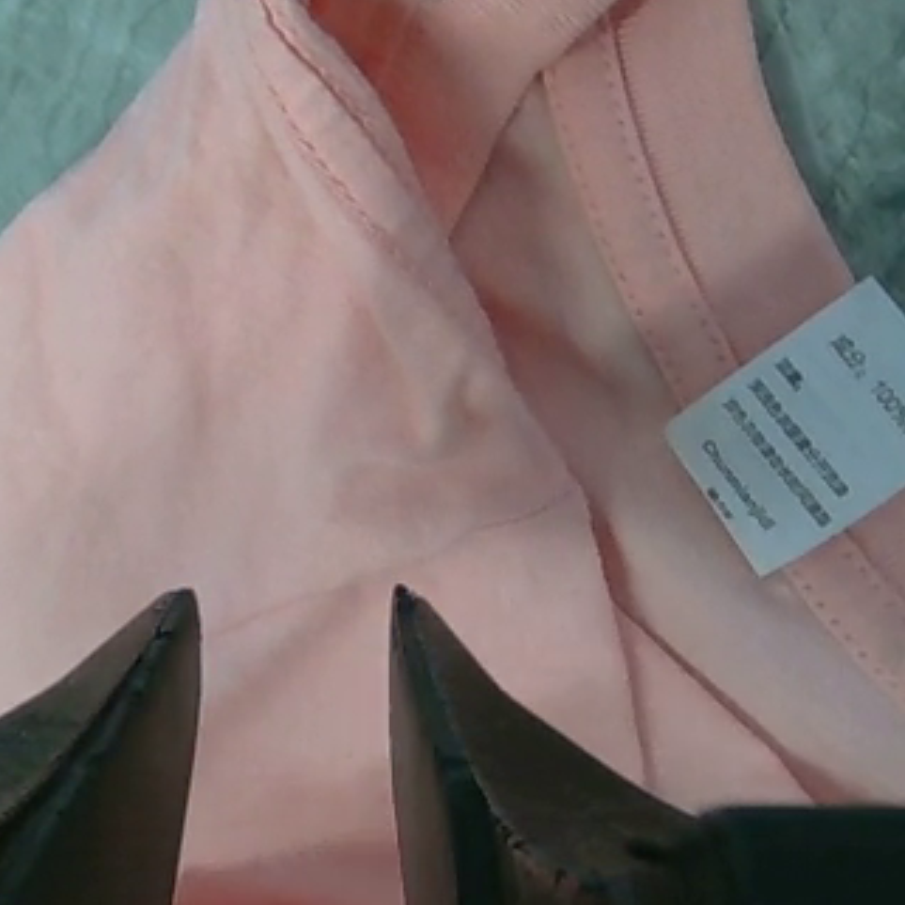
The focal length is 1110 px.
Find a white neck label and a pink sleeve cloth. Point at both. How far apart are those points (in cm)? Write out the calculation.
White neck label: at (850, 410), depth: about 14.3 cm
Pink sleeve cloth: at (359, 325), depth: about 16.3 cm
Offset across the image: about 6.5 cm
Depth offset = 16.3 - 14.3 = 2.0 cm
Total distance = sqrt(offset across the image^2 + depth offset^2) = sqrt(6.5^2 + 2.0^2) = 6.8 cm
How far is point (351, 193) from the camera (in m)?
0.145
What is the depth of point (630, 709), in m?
0.180
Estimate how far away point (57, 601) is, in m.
0.243
